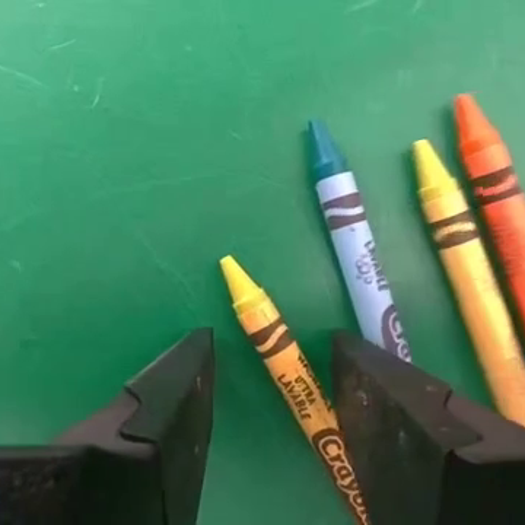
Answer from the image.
Taking min over x of the image's centre point and the orange crayon at column 518, row 263, which would be picked, the centre or the object? Answer: the centre
If you were aiming the camera, would you swing it right or left to put the white-wrapped blue crayon at column 358, row 255 dead centre? Answer: right
If the arms must not cross, with one working from the image's left and the other from its right, which object goes to the left arm, the yellow crayon at column 273, row 358 or the orange crayon at column 518, row 263? Answer: the yellow crayon
Splitting the image down the middle, would the right piece hold more or less of the gold crayon at column 464, row 277 than the left piece? Answer: more
If the yellow crayon at column 273, row 358 slides left in the image, does the sideways gap between it and the gold crayon at column 464, row 277 get smaller? Answer: no
